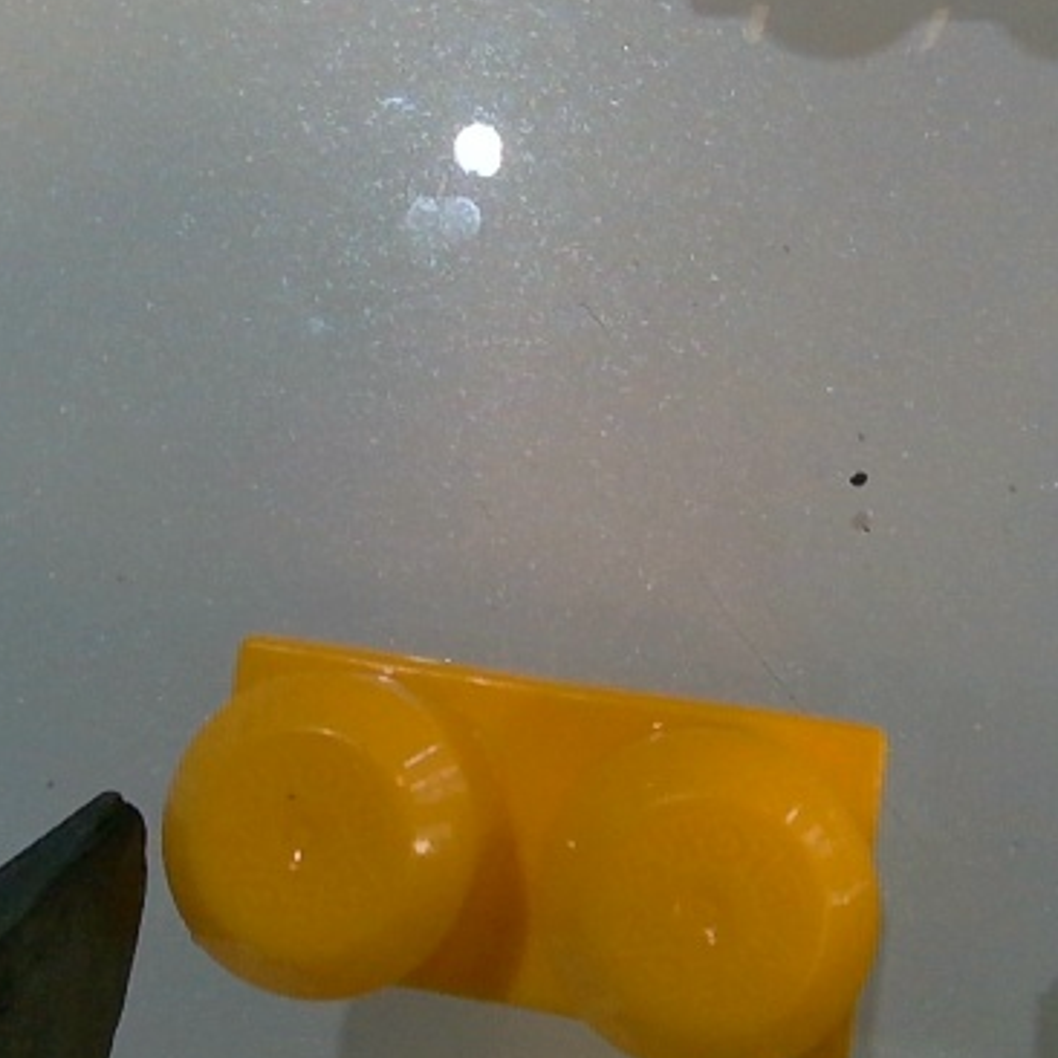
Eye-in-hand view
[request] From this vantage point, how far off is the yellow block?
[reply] Approx. 10.0 cm.
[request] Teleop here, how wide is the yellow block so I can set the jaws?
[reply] Approx. 2.8 cm.
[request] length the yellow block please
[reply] Approx. 5.7 cm.
